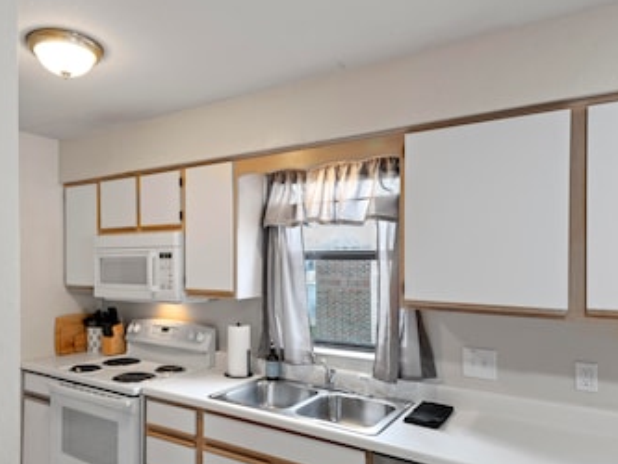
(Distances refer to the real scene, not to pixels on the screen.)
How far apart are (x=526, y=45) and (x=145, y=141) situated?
197 centimetres

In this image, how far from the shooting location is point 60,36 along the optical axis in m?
1.71

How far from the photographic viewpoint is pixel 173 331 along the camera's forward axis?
294 centimetres

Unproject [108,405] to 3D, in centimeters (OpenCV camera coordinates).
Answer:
(-106, 91, 229)

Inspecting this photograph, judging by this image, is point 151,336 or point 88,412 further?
point 151,336

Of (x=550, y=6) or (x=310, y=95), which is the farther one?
(x=310, y=95)

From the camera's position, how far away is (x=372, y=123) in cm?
215

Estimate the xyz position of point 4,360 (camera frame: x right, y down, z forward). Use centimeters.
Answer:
(-73, 31, 102)

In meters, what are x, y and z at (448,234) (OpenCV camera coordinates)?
(0.52, 0.02, 1.96)

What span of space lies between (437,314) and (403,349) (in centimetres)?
22

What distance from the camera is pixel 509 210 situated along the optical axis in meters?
1.87

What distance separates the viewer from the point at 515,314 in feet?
6.04

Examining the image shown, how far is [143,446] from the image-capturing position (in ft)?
7.41

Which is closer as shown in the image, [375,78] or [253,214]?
[375,78]

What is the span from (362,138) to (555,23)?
772 millimetres

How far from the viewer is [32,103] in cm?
241

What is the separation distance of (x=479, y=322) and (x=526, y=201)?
611mm

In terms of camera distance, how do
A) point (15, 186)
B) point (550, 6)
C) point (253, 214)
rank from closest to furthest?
point (15, 186), point (550, 6), point (253, 214)

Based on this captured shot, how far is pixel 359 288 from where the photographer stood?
2.56 meters

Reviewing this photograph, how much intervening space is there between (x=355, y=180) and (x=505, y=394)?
115 centimetres

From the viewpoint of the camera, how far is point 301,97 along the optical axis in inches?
91.2

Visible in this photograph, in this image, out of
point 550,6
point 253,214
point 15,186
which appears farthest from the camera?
point 253,214

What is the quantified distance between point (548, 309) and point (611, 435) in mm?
588
